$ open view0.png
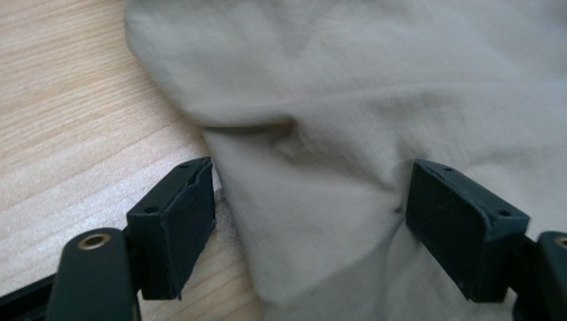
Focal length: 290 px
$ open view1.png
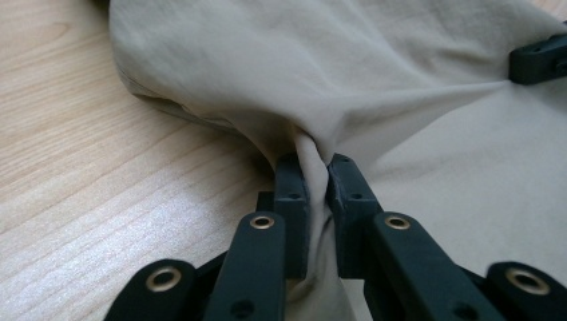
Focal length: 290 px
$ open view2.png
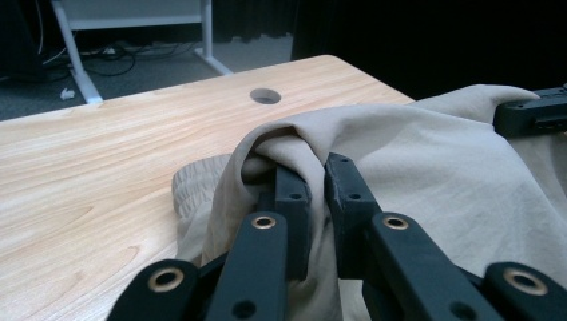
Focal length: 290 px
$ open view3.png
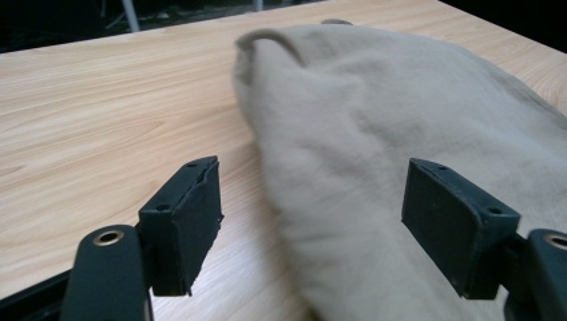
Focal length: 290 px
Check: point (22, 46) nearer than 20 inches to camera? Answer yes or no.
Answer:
No
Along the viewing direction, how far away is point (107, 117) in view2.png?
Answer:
Point (107, 117) in view2.png is at a depth of 14.4 inches.
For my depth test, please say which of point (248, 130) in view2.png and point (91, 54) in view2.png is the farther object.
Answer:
Checking point (248, 130) in view2.png against point (91, 54) in view2.png, the farther from the camera turns out to be point (91, 54) in view2.png.
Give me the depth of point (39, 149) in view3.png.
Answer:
From the lens, point (39, 149) in view3.png is about 8.5 inches away.
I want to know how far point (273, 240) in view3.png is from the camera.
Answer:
The camera depth at point (273, 240) in view3.png is 7.2 inches.
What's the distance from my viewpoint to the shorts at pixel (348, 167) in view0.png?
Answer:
From the look of it, the shorts at pixel (348, 167) in view0.png is 3.8 inches from the camera.
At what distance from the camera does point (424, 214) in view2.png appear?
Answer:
The camera depth at point (424, 214) in view2.png is 5.4 inches.
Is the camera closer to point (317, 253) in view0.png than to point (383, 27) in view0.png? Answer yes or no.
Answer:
Yes
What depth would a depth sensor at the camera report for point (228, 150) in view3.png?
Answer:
The z-distance from the camera to point (228, 150) in view3.png is 9.1 inches.
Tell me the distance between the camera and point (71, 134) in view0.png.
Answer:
Point (71, 134) in view0.png appears at a camera distance of 4.3 inches.
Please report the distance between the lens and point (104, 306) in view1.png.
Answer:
Along the camera's viewing axis, point (104, 306) in view1.png is 3.8 inches out.
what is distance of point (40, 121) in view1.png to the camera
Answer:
The distance between the lens and point (40, 121) in view1.png is 5.1 inches.
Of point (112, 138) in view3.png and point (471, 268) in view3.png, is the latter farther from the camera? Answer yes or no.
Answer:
No
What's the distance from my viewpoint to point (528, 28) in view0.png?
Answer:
Point (528, 28) in view0.png has a depth from the camera of 5.9 inches.
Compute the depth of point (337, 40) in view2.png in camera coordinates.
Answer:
The z-distance from the camera to point (337, 40) in view2.png is 53.2 inches.
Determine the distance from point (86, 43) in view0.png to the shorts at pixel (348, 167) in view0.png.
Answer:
Going straight from point (86, 43) in view0.png to the shorts at pixel (348, 167) in view0.png covers 4.9 inches.
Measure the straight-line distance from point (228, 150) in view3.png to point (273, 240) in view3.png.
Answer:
Between point (228, 150) in view3.png and point (273, 240) in view3.png, the distance is 3.3 inches.
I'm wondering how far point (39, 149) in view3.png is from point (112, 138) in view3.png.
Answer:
The actual distance between point (112, 138) in view3.png and point (39, 149) in view3.png is close to 2.0 inches.
